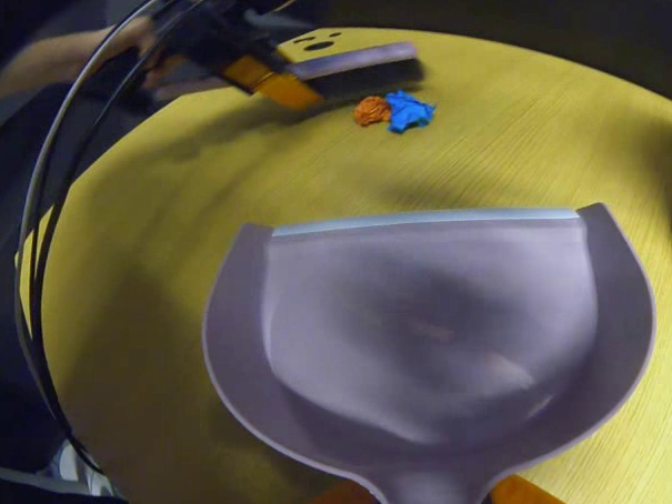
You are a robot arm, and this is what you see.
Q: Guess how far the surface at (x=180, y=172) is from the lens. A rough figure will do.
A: That's 14 in.
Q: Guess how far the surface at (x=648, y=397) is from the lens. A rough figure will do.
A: That's 5 in.
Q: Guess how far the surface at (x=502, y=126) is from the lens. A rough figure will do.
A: That's 11 in.
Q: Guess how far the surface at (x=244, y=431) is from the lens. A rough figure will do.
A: That's 7 in.
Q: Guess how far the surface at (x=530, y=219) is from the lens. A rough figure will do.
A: That's 6 in.
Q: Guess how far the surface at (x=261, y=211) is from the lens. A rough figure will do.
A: That's 11 in.
